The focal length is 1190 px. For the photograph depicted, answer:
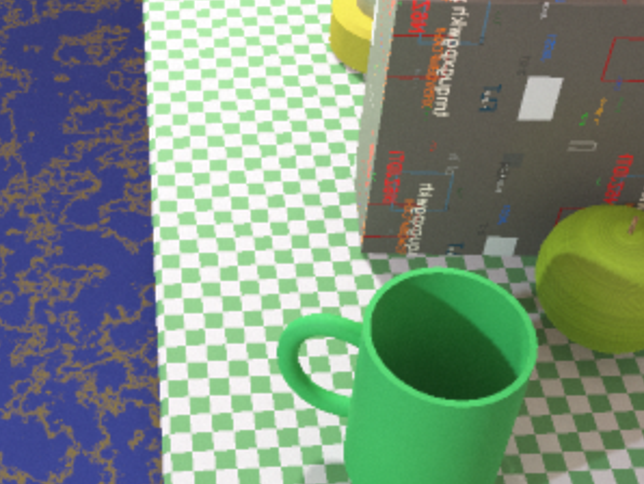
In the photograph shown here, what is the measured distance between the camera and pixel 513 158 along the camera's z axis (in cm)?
60.7

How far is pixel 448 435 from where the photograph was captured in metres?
0.497

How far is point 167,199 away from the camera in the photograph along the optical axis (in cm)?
67.4

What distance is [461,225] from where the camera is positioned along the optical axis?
64.4 centimetres

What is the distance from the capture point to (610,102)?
0.582 m

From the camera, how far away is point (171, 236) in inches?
25.82

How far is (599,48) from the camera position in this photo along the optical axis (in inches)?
21.88

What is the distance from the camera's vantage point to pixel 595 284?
0.581 metres

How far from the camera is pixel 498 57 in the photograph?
0.556 metres
